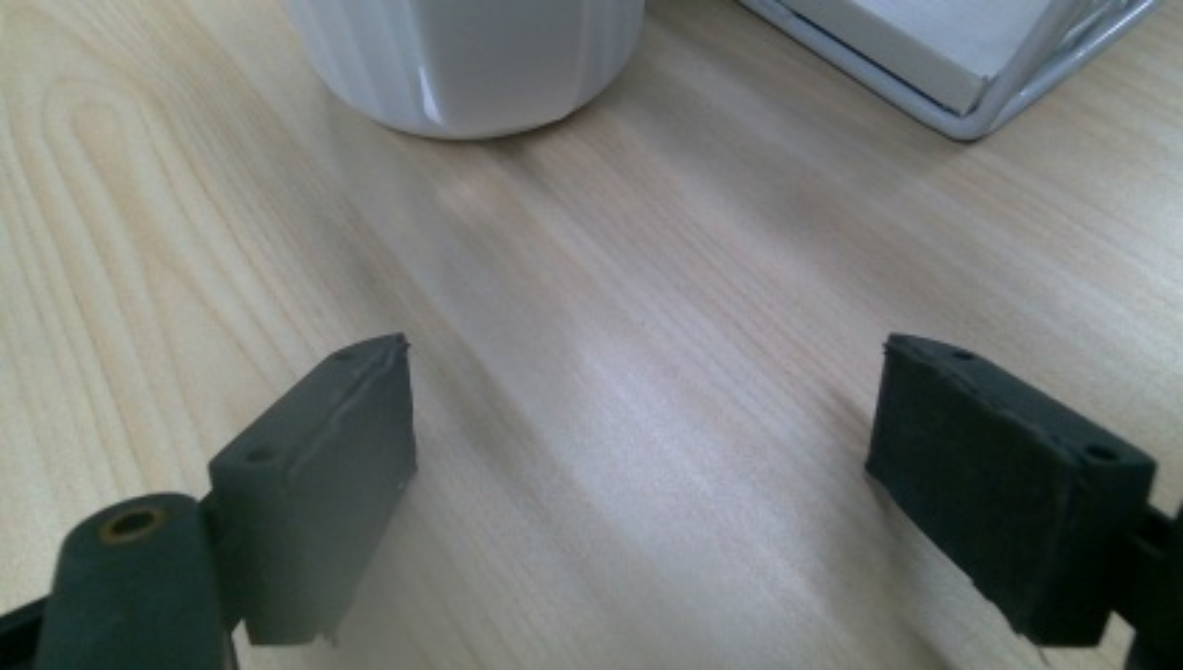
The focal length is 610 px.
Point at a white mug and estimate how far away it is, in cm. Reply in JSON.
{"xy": [458, 68], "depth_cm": 11.5}
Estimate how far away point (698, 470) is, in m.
0.101
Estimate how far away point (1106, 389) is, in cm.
10.7
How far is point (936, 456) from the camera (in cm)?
7.6
